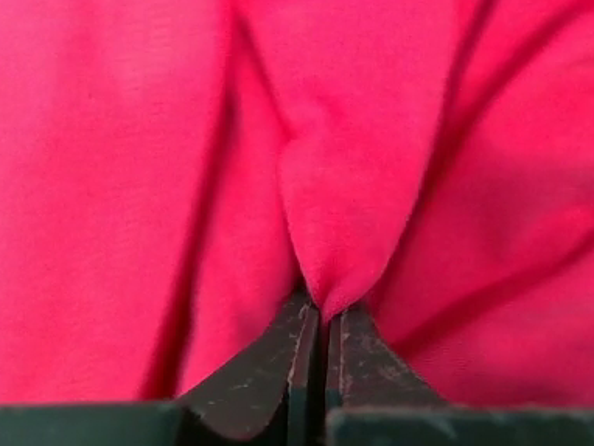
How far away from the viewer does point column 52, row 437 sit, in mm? 34mm
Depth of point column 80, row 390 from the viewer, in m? 0.139m
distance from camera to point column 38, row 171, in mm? 143mm
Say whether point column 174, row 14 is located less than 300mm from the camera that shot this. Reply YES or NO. YES
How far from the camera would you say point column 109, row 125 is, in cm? 13.9cm
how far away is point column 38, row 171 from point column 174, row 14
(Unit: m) 0.047m
